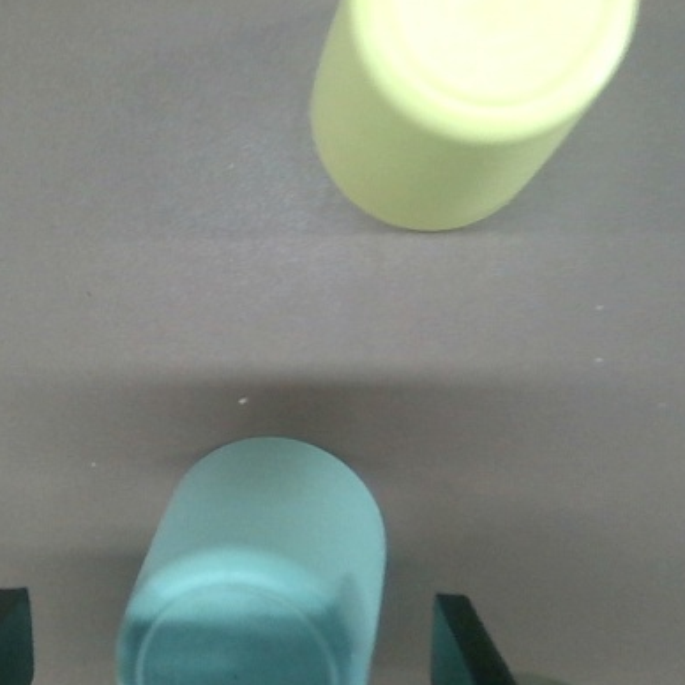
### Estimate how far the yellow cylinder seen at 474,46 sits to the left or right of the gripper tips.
Right: 4.8 centimetres.

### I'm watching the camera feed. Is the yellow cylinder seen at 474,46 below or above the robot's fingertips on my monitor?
Above.

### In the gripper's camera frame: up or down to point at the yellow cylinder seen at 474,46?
Up.

